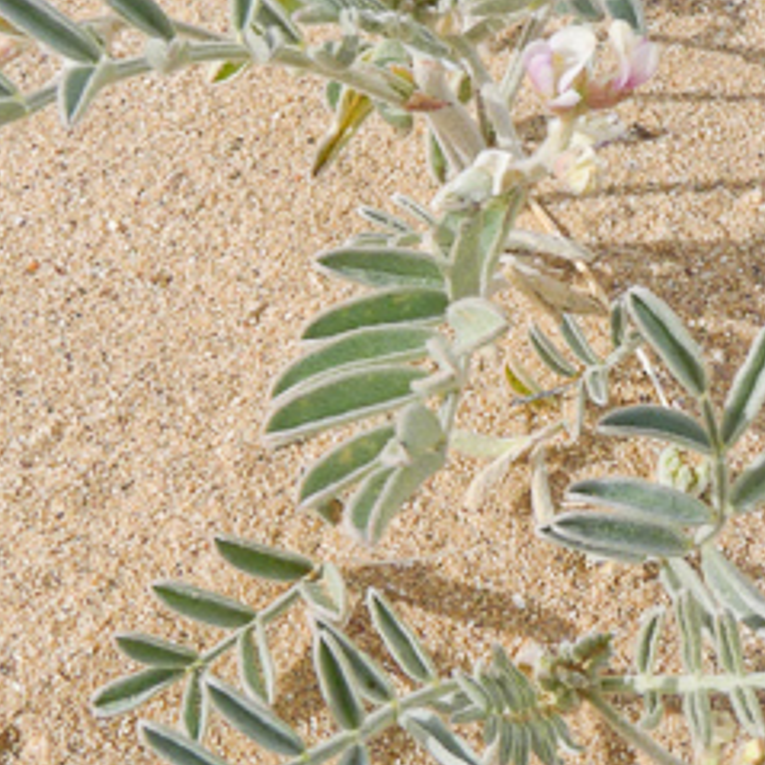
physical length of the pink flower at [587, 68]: 12 millimetres.
